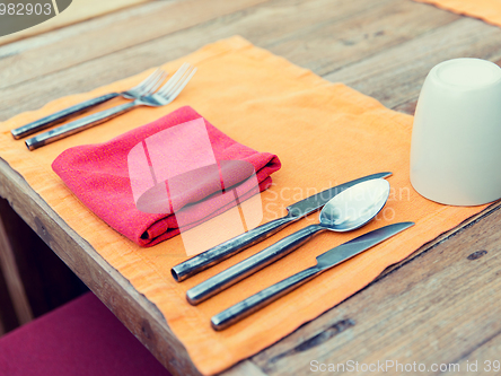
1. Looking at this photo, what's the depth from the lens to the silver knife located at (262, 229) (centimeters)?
61.6
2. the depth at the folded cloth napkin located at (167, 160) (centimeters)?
68.5
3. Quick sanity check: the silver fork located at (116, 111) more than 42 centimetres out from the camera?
Yes
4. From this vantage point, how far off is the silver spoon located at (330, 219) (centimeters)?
62.4
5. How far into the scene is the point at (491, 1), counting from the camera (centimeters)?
101.5
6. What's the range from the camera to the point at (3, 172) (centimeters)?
73.0
